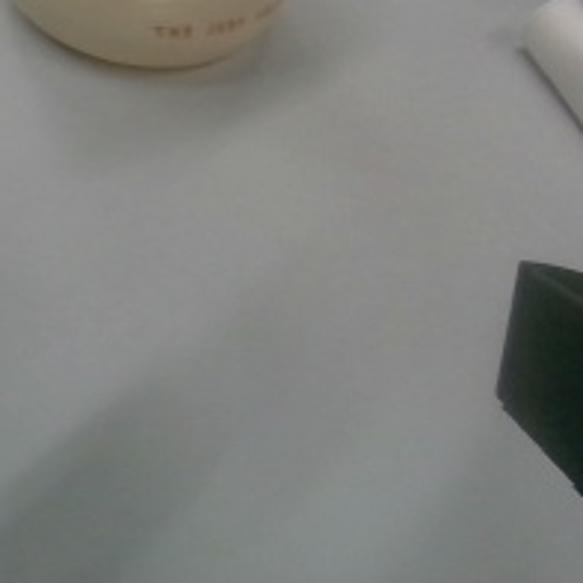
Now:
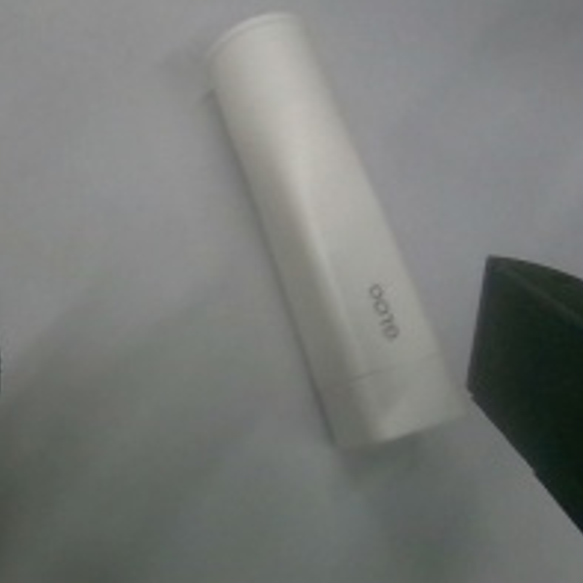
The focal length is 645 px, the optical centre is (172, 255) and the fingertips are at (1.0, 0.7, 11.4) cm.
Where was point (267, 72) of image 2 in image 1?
[569, 21]
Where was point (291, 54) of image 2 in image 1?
[580, 12]
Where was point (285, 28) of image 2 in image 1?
[574, 1]
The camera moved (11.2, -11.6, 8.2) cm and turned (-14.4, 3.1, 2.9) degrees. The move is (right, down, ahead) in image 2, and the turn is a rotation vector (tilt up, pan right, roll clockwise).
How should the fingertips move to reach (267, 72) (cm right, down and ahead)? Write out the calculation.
Same point in image 1: (569, 21)
Lens distortion: small
Without the rotation = (569, 21) rotated by (14.4, -3.1, -2.9) degrees = (555, -196)
Parallax in x = 555 - 267 = 288 px
Pixels from centre = 555 - 172 = 383 px
Depth = (focal length · move right - pixels from centre · move ahead) / parallax = (645 · 11.2 - 383 · 8.2) / 288 = (7224 - 3140.6) / 288 = 4083.4 / 288 = 14.2 cm
Right of the camera = (x - centre x) · depth / focal length = (267 - 172) · 14.2 / 645 = 2.1 cm
Down from the camera = (y - centre y) · depth / focal length = (72 - 255) · 14.2 / 645 = -4.0 cm
From the fingertips = (right, down, depth) - fingertips = (2.1, -4.0, 14.2) - (1.0, 0.7, 11.4) = (1.1, -4.7, 2.8) cm
If I closed now, would that point be between the fingertips? no
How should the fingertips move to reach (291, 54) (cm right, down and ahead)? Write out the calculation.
Same point in image 1: (580, 12)
Lens distortion: small
Without the rotation = (580, 12) rotated by (14.4, -3.1, -2.9) degrees = (568, -208)
Parallax in x = 568 - 291 = 277 px
Pixels from centre = 568 - 172 = 396 px
Depth = (focal length · move right - pixels from centre · move ahead) / parallax = (645 · 11.2 - 396 · 8.2) / 277 = (7224 - 3247.2) / 277 = 3976.8 / 277 = 14.4 cm
Right of the camera = (x - centre x) · depth / focal length = (291 - 172) · 14.4 / 645 = 2.7 cm
Down from the camera = (y - centre y) · depth / focal length = (54 - 255) · 14.4 / 645 = -4.5 cm
From the fingertips = (right, down, depth) - fingertips = (2.7, -4.5, 14.4) - (1.0, 0.7, 11.4) = (1.7, -5.2, 3.0) cm
If I closed now, would that point be between the fingertips? no
